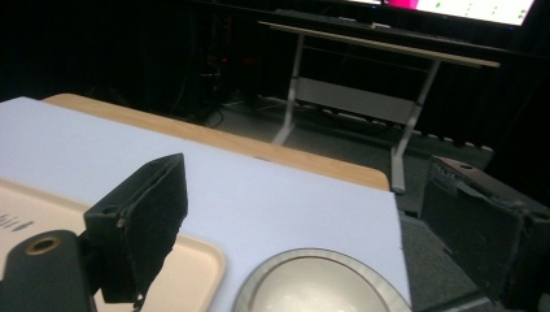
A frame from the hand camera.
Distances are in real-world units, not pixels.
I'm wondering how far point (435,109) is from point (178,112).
Approx. 1.77 metres.
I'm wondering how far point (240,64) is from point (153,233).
Approx. 2.13 metres.
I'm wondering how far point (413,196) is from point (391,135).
Approx. 0.68 metres.
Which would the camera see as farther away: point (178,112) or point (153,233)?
Point (178,112).
